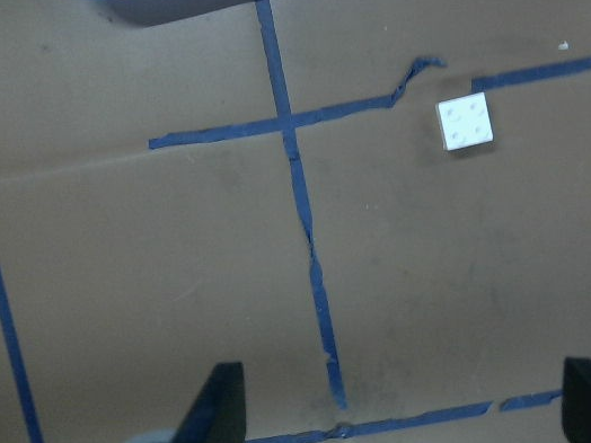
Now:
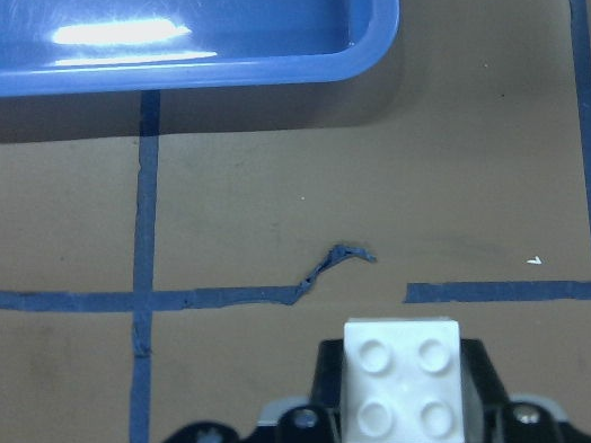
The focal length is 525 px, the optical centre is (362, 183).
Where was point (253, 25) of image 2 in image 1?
out of view
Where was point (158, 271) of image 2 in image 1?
[292, 99]
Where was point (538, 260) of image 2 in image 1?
[566, 45]
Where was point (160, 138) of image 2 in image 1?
[270, 0]
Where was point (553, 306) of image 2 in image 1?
[579, 77]
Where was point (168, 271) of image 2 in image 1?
[299, 98]
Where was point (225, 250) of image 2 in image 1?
[336, 77]
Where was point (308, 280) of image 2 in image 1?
[400, 87]
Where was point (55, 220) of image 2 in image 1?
[210, 75]
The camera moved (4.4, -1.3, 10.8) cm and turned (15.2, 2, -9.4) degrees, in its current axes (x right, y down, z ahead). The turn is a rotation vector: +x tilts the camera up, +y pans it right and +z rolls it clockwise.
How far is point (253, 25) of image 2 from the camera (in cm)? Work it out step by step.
Match in image 1: out of view, so can't triangulate
Depth by eye ≈ 29.1 cm
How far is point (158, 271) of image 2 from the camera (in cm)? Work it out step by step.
Match in image 1: (292, 99)
Lens distortion: small
Without the rotation = (292, 99) rotated by (-15.2, -2, 9.4) degrees = (277, 227)
Shift in x = 277 - 158 = 119 px
Pixels from centre = 277 - 362 = -85 px
Depth = (focal length × move right - pixels from centre × move ahead) / shift = (525 × 4.4 - (-85) × 10.8) / 119 = (2310 - (-918)) / 119 = 3228 / 119 = 27.1 cm
